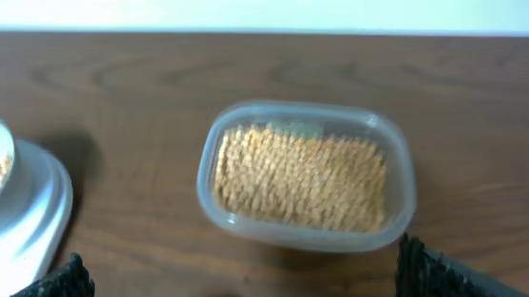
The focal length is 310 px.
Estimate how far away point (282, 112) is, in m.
0.270
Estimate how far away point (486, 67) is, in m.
0.393
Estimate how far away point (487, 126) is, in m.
0.343
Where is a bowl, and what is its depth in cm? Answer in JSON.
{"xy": [341, 121], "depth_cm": 26.6}
